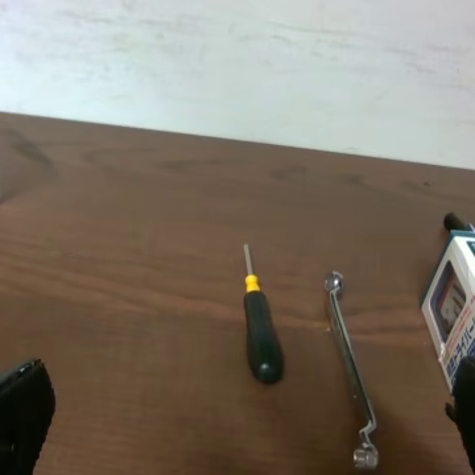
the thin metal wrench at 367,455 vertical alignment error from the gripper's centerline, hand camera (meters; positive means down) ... 0.15
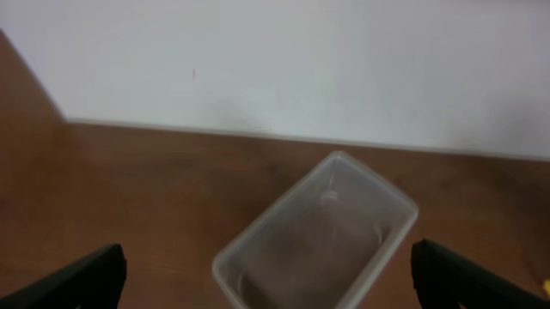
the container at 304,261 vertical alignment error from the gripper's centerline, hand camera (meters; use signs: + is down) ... 0.33
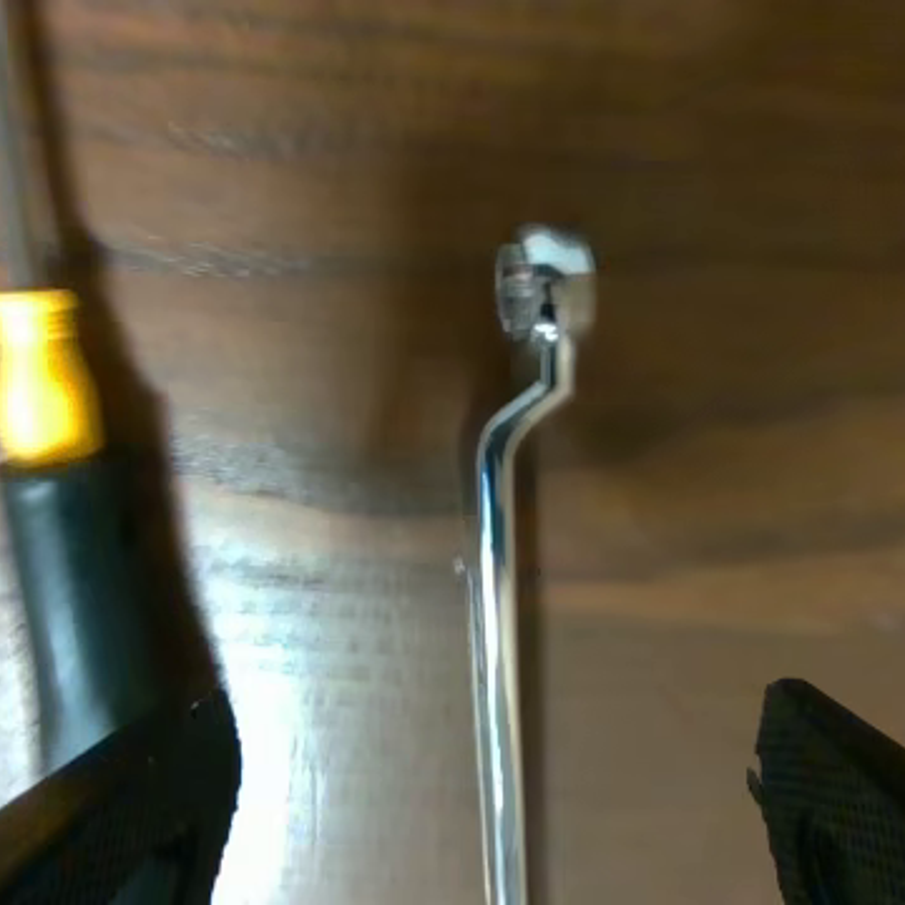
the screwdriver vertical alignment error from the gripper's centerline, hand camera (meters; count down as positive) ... -0.01
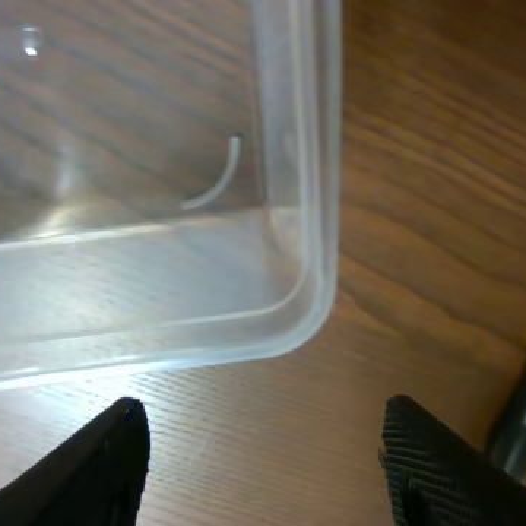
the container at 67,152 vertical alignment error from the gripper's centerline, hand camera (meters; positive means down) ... -0.03
